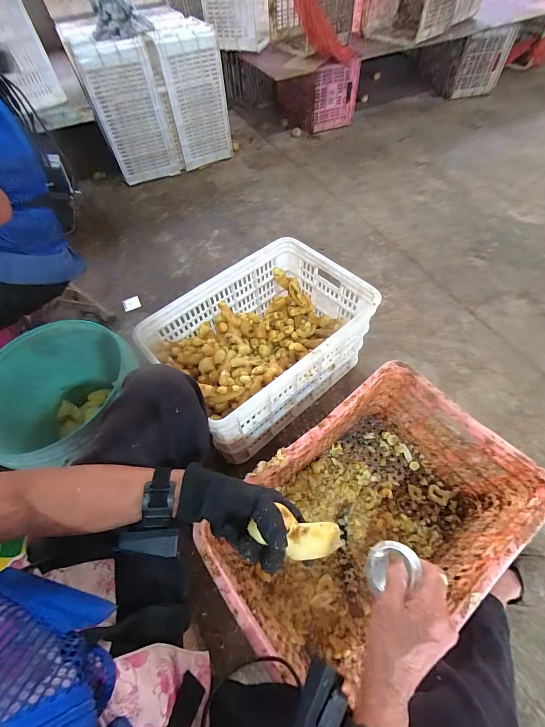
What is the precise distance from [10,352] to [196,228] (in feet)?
3.223

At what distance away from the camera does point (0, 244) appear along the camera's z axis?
696 millimetres

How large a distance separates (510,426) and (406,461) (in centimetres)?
32.2

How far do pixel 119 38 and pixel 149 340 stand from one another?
5.024 ft

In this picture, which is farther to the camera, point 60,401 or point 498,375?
point 498,375

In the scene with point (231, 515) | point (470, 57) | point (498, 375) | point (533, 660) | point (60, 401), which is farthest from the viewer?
point (470, 57)

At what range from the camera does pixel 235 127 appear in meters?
1.974

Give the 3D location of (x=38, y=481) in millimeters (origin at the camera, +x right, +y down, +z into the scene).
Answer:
(-261, 131, 340)

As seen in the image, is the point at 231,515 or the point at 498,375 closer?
the point at 231,515

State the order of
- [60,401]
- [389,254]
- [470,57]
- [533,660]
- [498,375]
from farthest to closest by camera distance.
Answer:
[470,57] → [389,254] → [498,375] → [60,401] → [533,660]

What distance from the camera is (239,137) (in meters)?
2.015

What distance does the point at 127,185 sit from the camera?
64.54 inches

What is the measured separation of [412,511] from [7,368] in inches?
36.82

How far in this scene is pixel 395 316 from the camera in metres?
1.056

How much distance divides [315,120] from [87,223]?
1.345 m

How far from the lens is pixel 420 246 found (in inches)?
47.59

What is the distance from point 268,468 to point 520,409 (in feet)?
2.517

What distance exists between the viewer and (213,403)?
74.0cm

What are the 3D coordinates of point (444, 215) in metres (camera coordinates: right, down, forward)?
(0.746, -0.643, 1.323)

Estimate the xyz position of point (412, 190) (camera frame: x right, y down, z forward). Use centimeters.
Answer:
(64.8, -80.2, 141.3)

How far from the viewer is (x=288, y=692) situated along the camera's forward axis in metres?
0.375

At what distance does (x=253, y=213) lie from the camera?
1.413 meters

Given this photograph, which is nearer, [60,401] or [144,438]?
[144,438]
